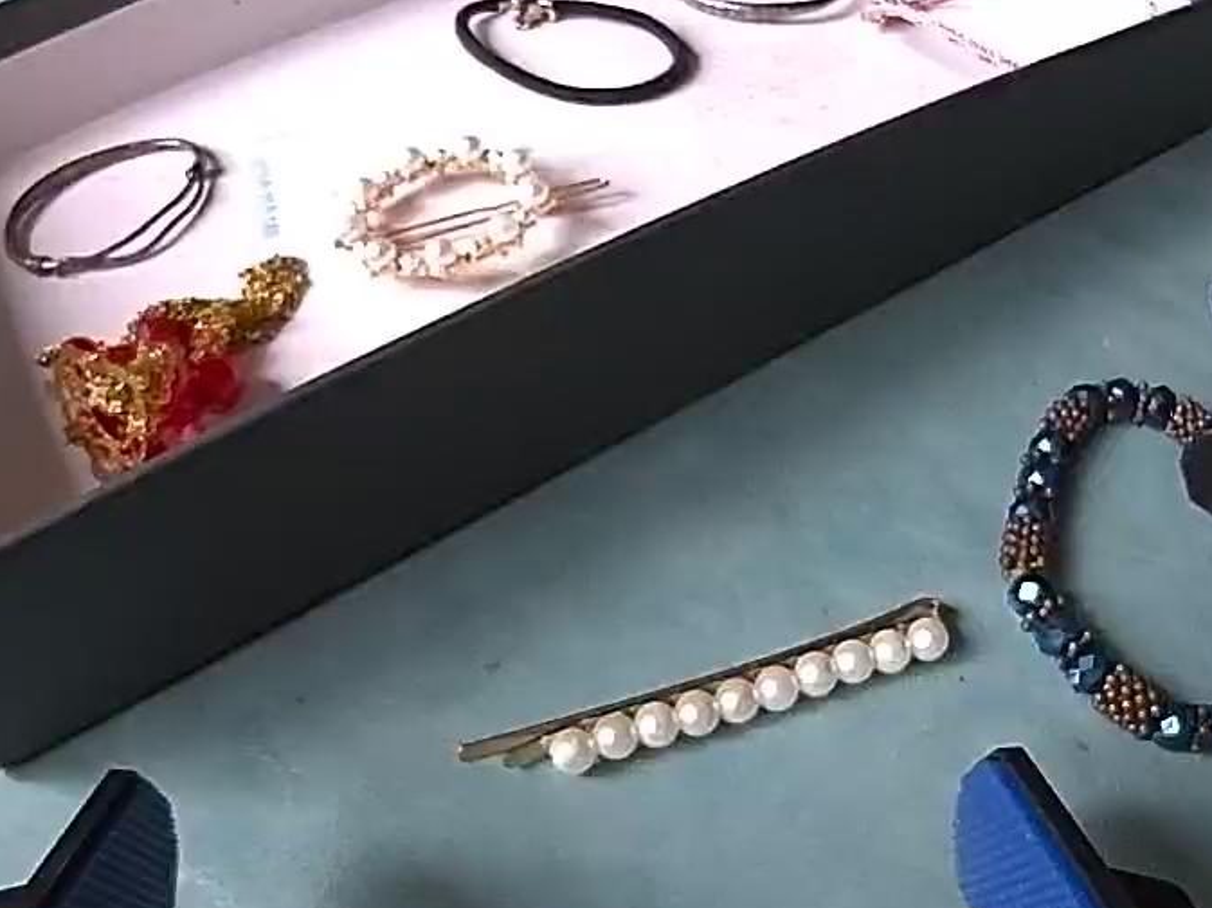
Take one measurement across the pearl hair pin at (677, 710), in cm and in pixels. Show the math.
Actual size ≈ 6.2 cm
Edge pixels: (511, 764), (949, 623)
Size in pixels = √((949 − 511)² + (764 − 623)²) = 460 px
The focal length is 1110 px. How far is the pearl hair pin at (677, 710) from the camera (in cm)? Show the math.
Depth = focal length × actual size / size in pixels = 1110 × 6.2 / 460 = 15.0 cm
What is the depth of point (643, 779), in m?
0.138
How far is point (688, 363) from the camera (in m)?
0.169
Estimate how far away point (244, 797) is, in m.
0.139
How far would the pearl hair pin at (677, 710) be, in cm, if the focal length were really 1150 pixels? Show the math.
Depth = focal length × actual size / size in pixels = 1150 × 6.2 / 460 = 15.5 cm
